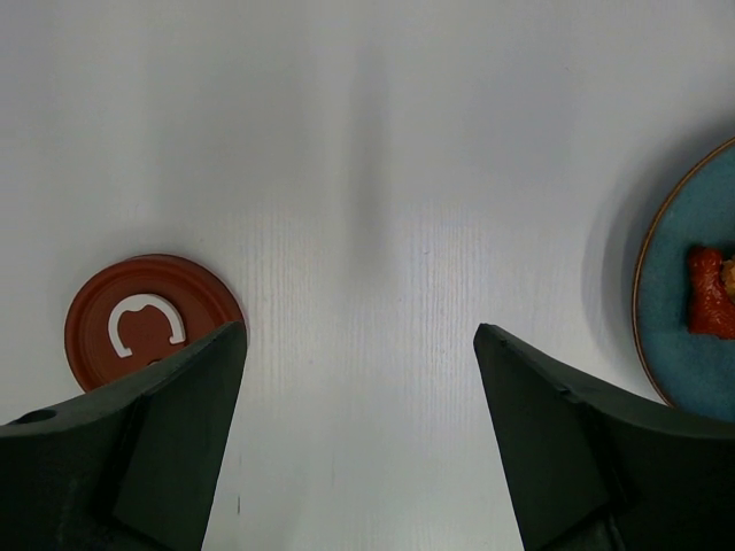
### Suppose a camera move to centre the white curled handle is too large. Which side of centre will the white curled handle end up on, left or right?
Right

### Facing the same way as the lens, would the white curled handle be off to your left or right?
Left

